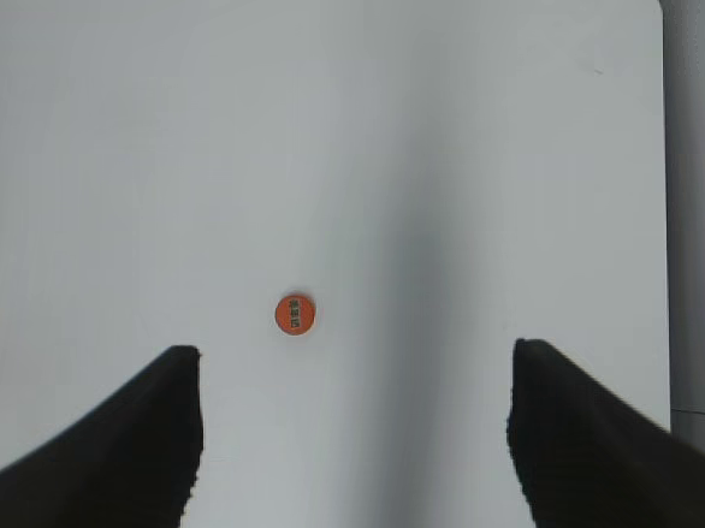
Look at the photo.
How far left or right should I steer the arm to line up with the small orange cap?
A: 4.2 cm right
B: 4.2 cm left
B: 4.2 cm left
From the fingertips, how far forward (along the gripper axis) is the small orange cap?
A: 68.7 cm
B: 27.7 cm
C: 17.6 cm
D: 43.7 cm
B: 27.7 cm
